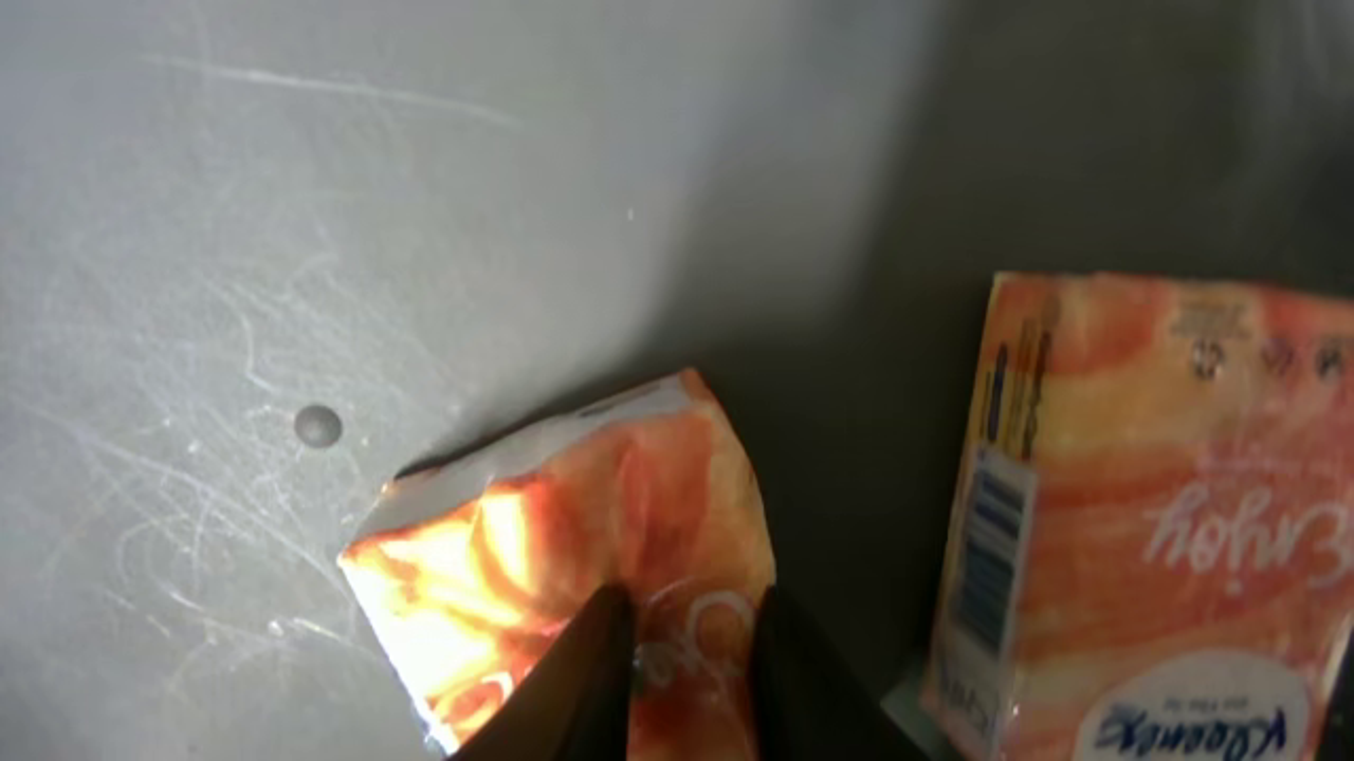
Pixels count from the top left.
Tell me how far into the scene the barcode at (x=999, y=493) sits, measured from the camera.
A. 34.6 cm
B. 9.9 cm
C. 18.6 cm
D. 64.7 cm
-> B
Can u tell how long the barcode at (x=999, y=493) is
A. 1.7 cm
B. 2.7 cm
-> B
